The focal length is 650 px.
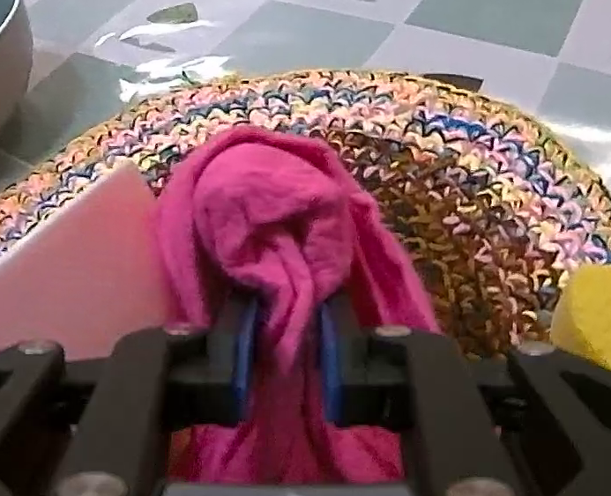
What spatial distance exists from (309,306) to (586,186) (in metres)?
0.200

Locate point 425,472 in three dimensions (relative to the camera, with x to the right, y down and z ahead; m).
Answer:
(0.012, 0.022, 0.062)

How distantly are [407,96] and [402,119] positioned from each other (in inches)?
0.67

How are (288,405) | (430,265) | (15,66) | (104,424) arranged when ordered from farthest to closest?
(15,66)
(430,265)
(288,405)
(104,424)

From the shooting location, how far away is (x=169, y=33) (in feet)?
1.379

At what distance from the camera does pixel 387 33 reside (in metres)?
0.384

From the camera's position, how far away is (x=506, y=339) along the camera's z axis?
24.0 cm

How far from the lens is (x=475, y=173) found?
0.297 metres

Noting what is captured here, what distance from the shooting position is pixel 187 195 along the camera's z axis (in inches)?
5.68

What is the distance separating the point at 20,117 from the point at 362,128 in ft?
0.722

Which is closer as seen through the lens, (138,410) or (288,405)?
(138,410)

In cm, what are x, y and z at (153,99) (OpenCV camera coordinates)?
(-9.0, -8.7, 37.6)

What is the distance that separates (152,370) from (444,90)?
282 millimetres

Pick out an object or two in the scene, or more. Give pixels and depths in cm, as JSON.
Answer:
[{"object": "crumpled magenta cloth", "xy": [286, 226], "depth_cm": 14.1}, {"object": "glossy checkered tablecloth", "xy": [471, 6], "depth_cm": 38.7}]

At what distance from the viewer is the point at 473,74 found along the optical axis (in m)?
0.346

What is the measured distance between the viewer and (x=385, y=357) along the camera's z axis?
0.099 m

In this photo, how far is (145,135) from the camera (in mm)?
348

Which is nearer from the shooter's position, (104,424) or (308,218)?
(104,424)
